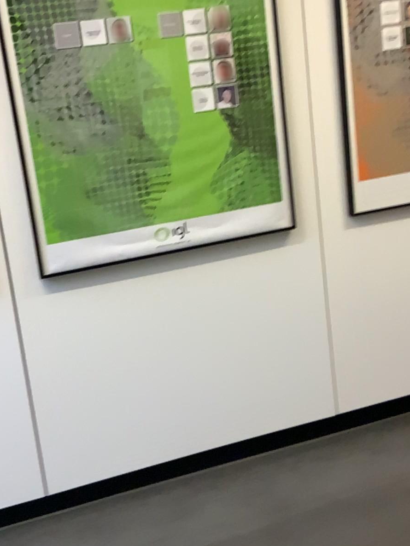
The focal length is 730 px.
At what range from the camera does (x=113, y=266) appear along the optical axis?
8.07 ft

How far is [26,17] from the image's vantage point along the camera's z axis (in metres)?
2.16

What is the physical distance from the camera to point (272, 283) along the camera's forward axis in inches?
105

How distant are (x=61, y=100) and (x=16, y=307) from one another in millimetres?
687

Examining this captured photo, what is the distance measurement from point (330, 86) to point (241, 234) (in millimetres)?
613

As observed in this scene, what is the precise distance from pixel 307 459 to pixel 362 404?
0.36 metres

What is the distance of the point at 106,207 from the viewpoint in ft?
7.83

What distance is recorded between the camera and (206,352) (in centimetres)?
266

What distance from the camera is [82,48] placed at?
2233 mm

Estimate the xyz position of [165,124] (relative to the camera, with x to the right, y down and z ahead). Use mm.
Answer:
(-130, -488, 2376)

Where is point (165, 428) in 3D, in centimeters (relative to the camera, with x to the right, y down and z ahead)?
(-14, 55, 268)

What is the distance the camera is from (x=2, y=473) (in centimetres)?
252

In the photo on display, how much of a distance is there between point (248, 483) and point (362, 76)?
1483 millimetres

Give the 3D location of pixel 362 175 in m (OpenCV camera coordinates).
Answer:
(0.57, -0.35, 2.67)

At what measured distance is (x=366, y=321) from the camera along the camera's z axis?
2.85 meters

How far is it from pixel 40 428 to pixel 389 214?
1474 mm

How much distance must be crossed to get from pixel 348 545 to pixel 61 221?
1.31 metres

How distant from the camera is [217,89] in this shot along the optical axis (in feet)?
7.88
